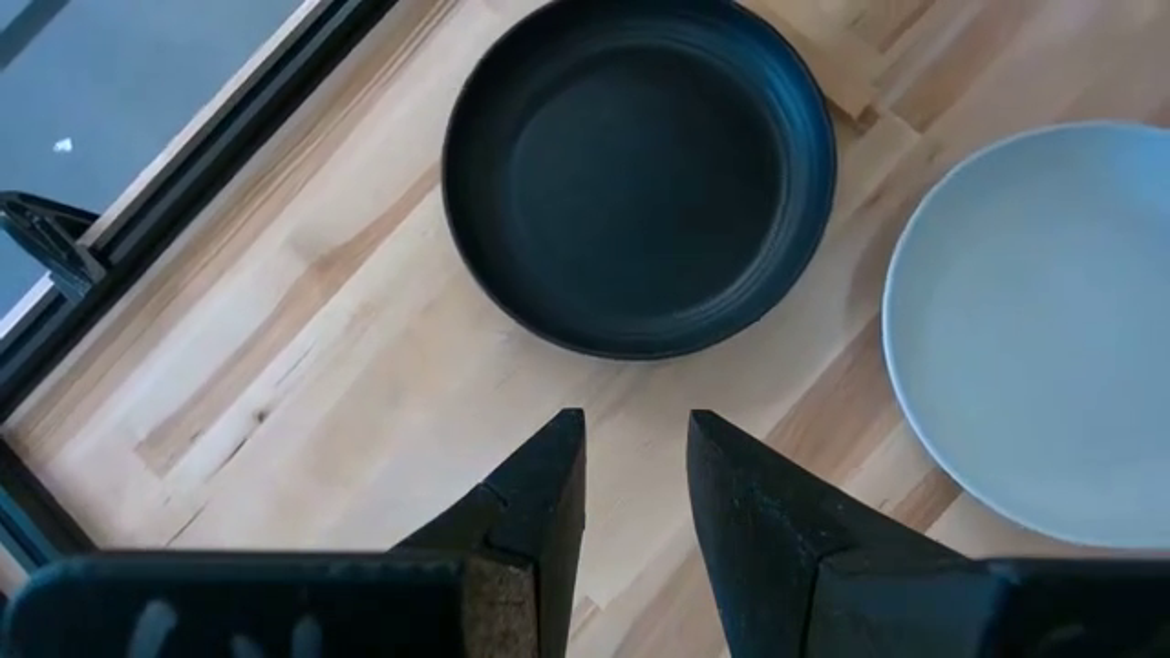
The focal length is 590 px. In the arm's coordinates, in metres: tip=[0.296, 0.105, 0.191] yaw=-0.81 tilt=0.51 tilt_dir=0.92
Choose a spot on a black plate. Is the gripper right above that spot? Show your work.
Black plate: pixel (638, 174)
Spot straight below the gripper: (645, 429)
Gap right in the image ≈ -0.001 m
Gap up in the image ≈ 0.134 m
Image right, in the arm's axes = (cos(yaw), sin(yaw)) = (cos(-0.81), sin(-0.81)) = (0.689, -0.724)
Image up, in the arm's axes = (-sin(yaw), cos(yaw)) = (0.724, 0.689)
Move = gap right × image right + gap up × image up = -0.001 × (0.689, -0.724) + 0.134 × (0.724, 0.689) = (0.096, 0.093) m
Target = tip + move = (0.296, 0.105) + (0.096, 0.093) = (0.392, 0.198) m
Distance to move = √(0.096² + 0.093²) = 0.134 m
Lined up (within 0.02 m)? 0.134 ≥ 0.02, so no
